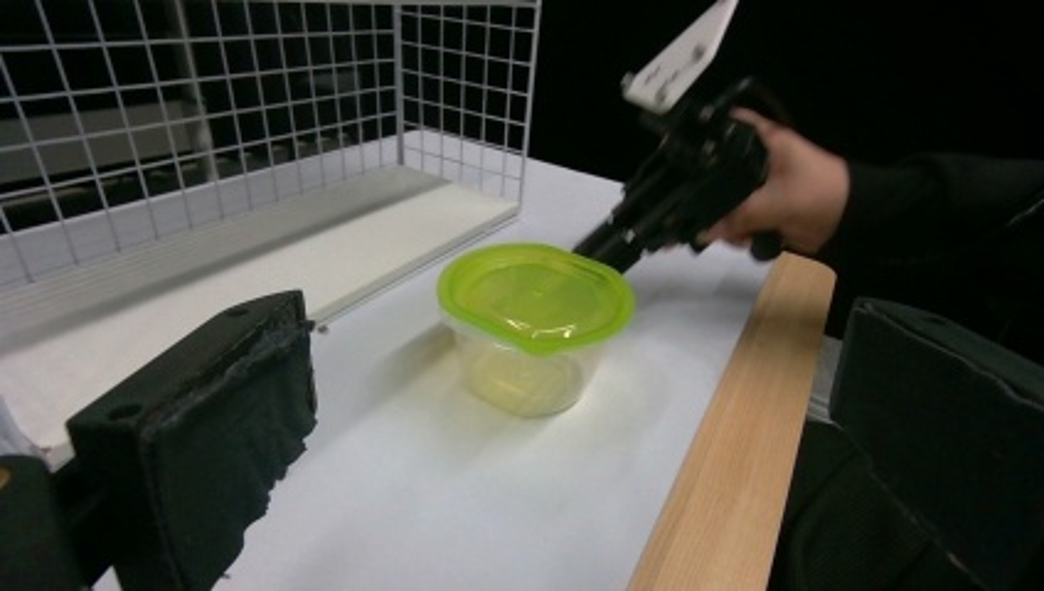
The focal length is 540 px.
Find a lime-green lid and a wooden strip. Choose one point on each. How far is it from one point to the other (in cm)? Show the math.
Lime-green lid: at (550, 301), depth ≈ 30.1 cm
Wooden strip: at (712, 542), depth ≈ 26.1 cm
Gap in the image plane ≈ 14.1 cm
Depth gap = 30.1 - 26.1 = 4.0 cm
Total distance = √(gap in the image plane² + depth gap²) = √(14.1² + 4.0²) = 14.7 cm
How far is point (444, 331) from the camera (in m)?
0.354
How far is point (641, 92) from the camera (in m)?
0.335
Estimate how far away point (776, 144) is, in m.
0.341
